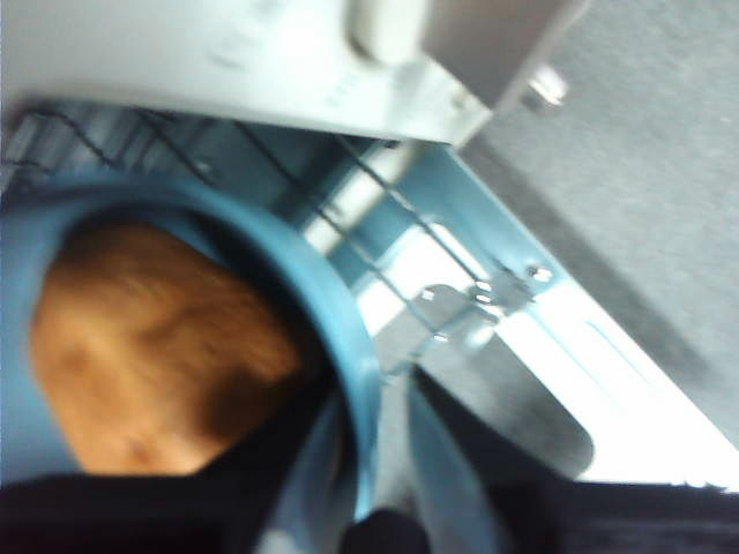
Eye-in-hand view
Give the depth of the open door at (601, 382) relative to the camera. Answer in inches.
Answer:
7.3 inches.
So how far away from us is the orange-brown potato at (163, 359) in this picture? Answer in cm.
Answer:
12.1 centimeters.
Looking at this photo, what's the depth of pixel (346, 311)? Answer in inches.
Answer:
5.2 inches.
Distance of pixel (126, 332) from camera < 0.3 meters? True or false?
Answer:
True.
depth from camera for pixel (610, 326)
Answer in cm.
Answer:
18.2 centimeters.
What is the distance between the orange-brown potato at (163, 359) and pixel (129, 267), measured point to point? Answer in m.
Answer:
0.026 meters.
